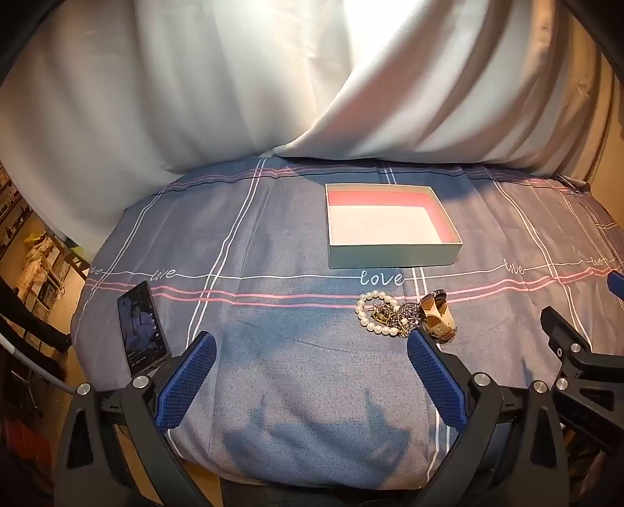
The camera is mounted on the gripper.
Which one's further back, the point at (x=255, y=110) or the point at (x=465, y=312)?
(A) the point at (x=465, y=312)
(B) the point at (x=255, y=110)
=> B
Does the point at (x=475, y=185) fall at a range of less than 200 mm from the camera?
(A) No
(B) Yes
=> A
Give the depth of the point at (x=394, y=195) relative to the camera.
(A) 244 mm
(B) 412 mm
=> B
